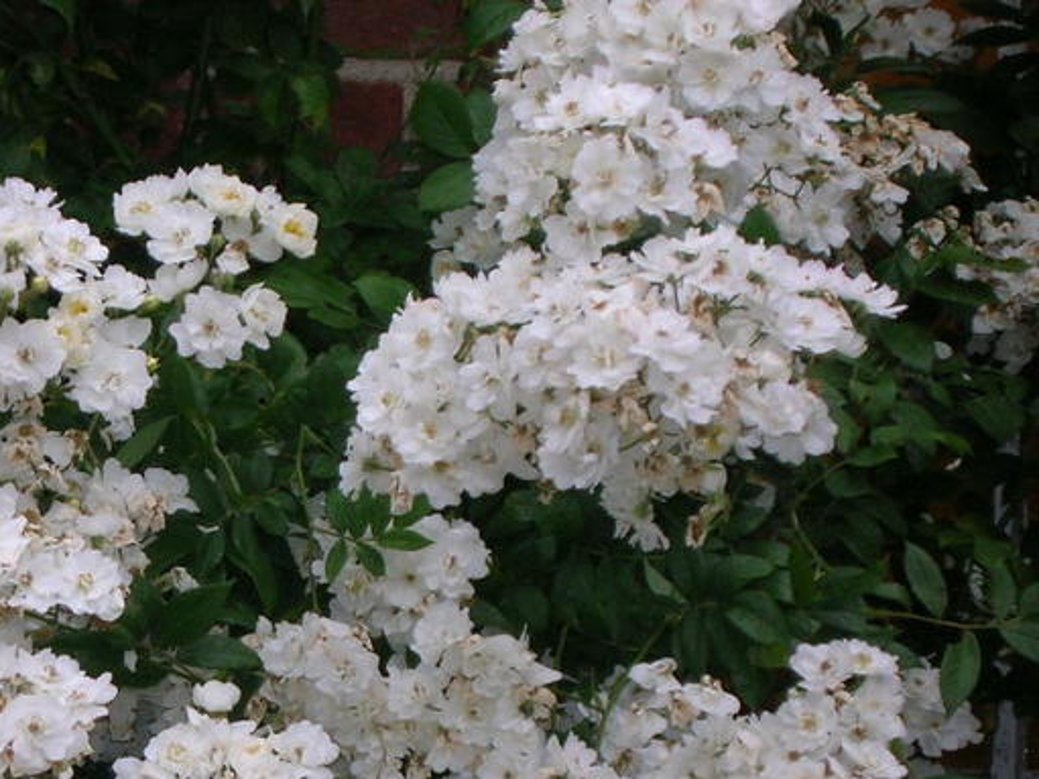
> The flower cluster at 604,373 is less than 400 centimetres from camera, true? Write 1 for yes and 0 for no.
1
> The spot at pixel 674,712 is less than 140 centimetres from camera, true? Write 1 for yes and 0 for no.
0
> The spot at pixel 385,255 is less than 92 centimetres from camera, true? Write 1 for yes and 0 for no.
0
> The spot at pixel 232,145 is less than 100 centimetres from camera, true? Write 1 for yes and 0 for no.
0
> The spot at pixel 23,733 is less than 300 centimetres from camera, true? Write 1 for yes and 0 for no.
1
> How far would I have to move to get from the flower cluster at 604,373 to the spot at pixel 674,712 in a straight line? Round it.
10 inches
